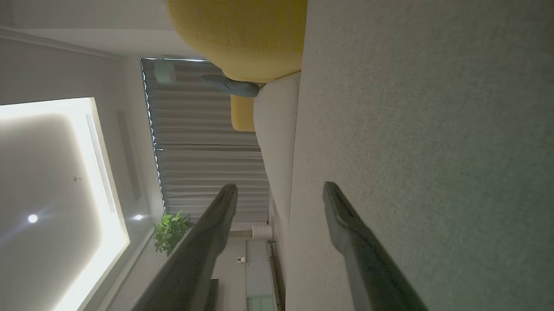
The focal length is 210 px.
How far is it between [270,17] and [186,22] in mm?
191

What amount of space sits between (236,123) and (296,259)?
2752 mm

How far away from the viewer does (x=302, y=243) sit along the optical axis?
1.164 feet

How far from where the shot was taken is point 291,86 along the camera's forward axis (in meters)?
0.67

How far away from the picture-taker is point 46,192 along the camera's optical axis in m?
2.14

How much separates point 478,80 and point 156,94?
419.1 centimetres

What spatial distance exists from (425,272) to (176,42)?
2.50 meters

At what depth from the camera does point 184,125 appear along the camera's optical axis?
3.73 m

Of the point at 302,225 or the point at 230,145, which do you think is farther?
the point at 230,145

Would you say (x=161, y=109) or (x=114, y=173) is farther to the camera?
(x=161, y=109)

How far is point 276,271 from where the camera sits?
3206mm

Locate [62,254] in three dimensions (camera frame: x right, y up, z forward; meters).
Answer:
(-2.458, -0.933, 2.318)

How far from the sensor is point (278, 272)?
10.306 feet

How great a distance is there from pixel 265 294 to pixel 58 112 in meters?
3.11

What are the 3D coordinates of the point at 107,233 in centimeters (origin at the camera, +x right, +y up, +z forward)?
(-254.6, -92.2, 313.6)

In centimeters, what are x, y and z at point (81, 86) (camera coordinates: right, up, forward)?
(-234.4, 103.7, 245.7)

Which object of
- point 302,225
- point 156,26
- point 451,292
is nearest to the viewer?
point 451,292

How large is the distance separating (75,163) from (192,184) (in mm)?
1839

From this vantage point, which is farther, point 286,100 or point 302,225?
point 286,100

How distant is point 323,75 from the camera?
264 millimetres

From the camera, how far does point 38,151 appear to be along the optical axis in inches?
79.53

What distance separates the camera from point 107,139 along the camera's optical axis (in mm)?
2998

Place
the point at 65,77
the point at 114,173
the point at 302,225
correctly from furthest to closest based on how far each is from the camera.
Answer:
the point at 114,173 → the point at 65,77 → the point at 302,225
